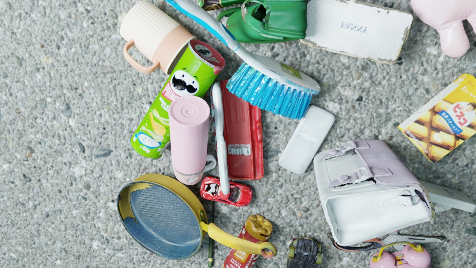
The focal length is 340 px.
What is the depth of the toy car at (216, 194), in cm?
69.0
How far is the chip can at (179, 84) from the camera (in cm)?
61.5
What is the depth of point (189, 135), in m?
0.581
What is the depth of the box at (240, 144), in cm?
62.1
